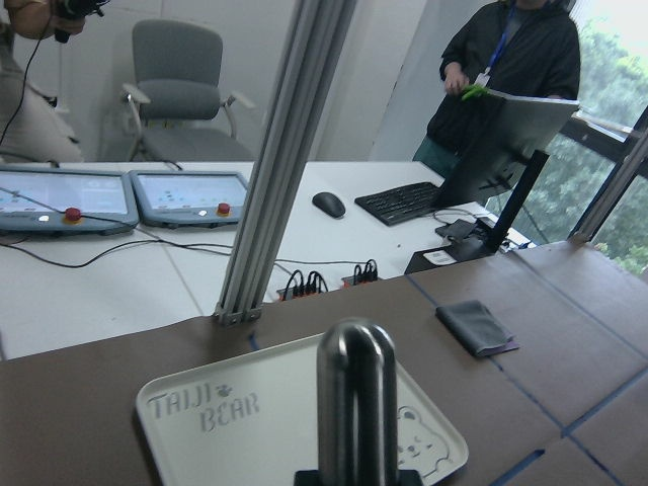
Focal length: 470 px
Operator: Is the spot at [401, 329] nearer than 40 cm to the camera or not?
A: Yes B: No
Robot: B
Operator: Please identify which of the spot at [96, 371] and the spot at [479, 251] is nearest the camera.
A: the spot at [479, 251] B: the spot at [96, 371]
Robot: B
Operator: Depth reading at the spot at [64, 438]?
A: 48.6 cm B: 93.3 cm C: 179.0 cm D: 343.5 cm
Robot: A
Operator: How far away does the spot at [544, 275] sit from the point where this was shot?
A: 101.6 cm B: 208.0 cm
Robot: A
